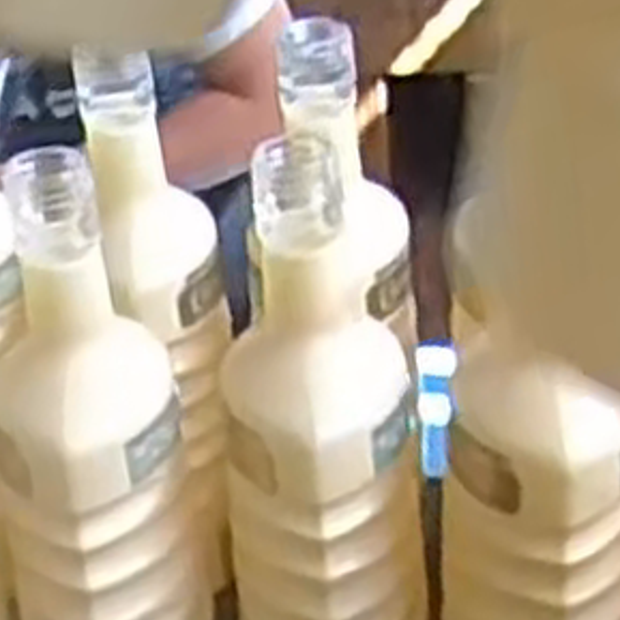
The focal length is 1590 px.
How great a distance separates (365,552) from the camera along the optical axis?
58.4 centimetres

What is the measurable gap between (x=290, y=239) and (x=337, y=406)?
0.060 meters

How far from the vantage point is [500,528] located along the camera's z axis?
0.543 metres

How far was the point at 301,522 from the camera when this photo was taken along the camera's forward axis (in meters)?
0.561

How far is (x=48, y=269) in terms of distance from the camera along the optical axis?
22.06 inches

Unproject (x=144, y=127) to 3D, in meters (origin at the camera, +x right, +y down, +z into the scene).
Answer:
(-0.067, -0.074, 0.660)

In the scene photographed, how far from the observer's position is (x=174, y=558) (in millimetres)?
602

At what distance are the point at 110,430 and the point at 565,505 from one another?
162mm

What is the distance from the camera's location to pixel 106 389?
1.859 ft

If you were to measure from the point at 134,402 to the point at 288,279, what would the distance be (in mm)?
73

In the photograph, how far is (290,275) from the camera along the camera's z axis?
557mm

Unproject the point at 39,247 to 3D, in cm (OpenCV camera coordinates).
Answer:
(-9.4, -2.1, 55.9)

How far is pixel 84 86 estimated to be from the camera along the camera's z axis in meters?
0.651

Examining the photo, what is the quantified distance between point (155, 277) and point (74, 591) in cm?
14.4

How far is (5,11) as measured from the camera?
0.285 metres

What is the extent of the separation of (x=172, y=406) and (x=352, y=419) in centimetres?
7.6

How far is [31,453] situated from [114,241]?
0.418 ft

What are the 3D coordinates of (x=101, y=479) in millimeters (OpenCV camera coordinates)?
(-74, 60, 563)
